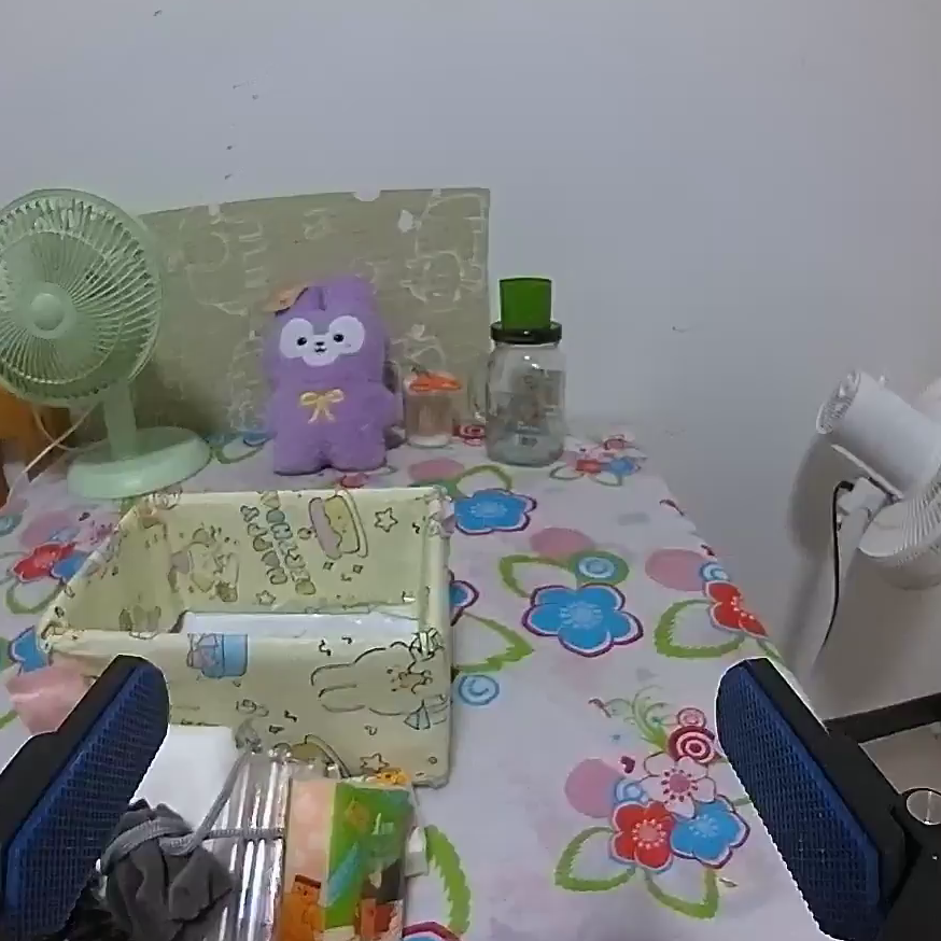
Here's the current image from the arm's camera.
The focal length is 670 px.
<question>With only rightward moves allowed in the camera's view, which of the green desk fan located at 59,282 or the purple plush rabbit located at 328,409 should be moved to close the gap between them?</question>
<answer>the green desk fan</answer>
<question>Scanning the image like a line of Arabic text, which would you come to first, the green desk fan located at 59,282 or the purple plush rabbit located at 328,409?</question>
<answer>the purple plush rabbit</answer>
